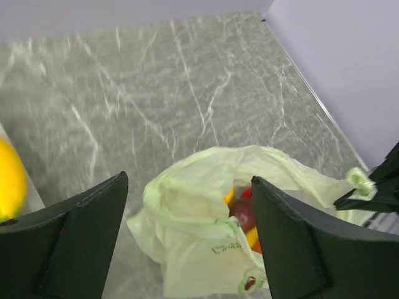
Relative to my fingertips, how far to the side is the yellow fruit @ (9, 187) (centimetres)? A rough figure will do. Left 18 cm
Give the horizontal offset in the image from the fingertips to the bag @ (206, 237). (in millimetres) Right 13 mm
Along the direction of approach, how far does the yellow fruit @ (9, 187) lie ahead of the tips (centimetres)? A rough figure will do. About 4 cm
